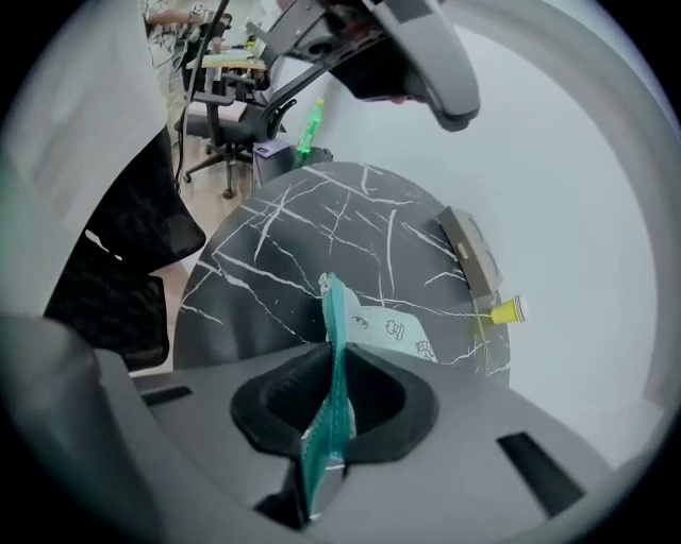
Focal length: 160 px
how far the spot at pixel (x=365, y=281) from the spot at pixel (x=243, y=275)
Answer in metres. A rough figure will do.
The distance is about 0.15 metres.

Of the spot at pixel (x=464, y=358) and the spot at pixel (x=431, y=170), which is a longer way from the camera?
The spot at pixel (x=431, y=170).

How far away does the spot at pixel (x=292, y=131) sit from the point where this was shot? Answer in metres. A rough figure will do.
It's about 0.99 metres away.

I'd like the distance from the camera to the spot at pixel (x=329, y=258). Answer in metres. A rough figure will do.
Its depth is about 0.20 metres.

